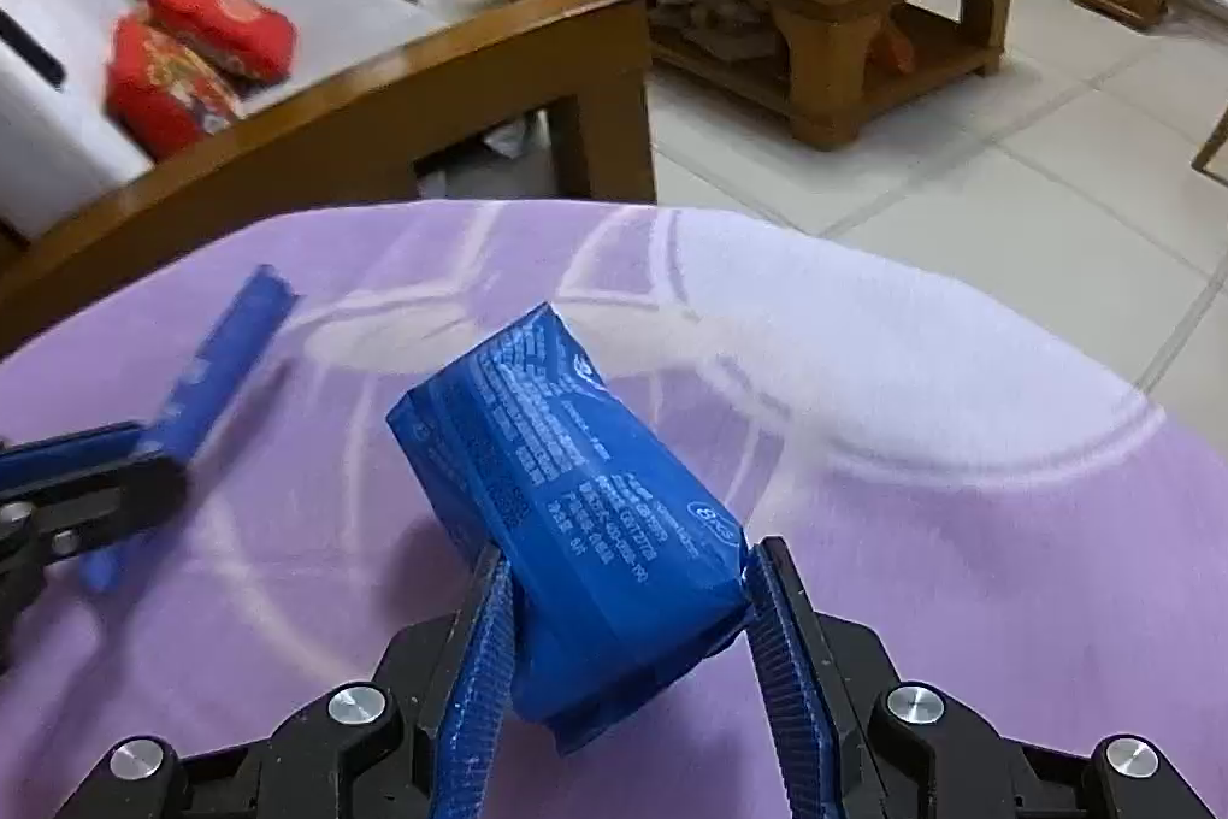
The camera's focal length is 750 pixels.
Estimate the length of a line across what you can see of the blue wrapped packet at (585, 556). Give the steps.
Actual size ~ 6.6 cm
Endpoints: (455, 361), (671, 686)
Size in pixels = sqrt((671 - 455)**2 + (686 - 361)**2) = 390 px
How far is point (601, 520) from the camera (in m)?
0.110
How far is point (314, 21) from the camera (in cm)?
154.9
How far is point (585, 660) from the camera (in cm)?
10.3
